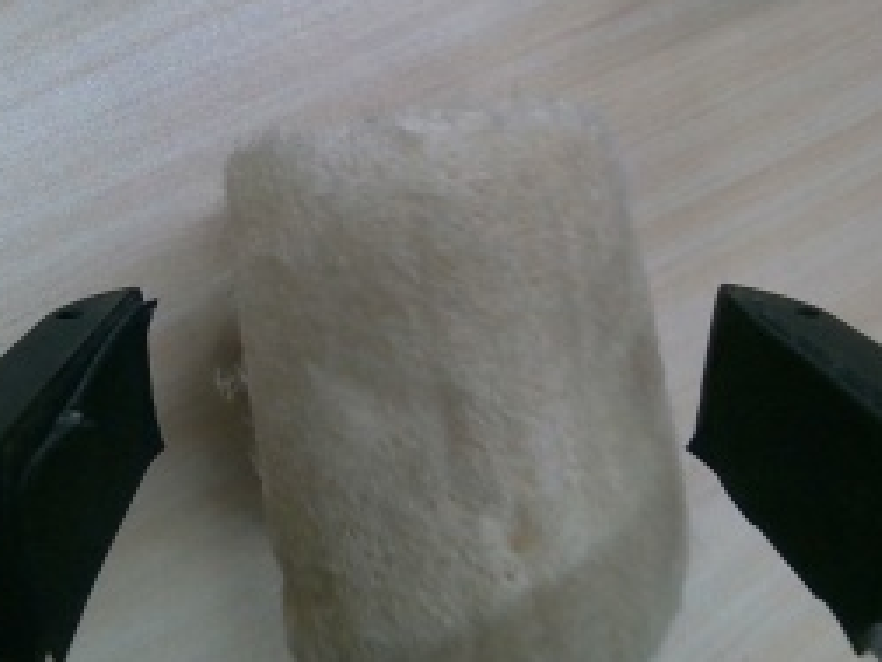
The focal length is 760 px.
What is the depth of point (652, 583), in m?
0.10
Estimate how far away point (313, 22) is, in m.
0.15
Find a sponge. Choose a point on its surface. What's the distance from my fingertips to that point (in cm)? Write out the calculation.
Where the fingertips would meet: at (418, 334), depth ≈ 11.4 cm
Sponge: at (470, 450), depth ≈ 9.4 cm
Ahead = object depth − fingertip depth = 9.4 − 11.4 = -2.0 cm
Right of the fingertips ≈ 0.5 cm
Down from the fingertips ≈ 1.3 cm
Straight-line distance = √(ahead² + right² + down²) = √((-2.0)² + 0.5² + 1.3²) = 2.4 cm
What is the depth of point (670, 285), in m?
0.17
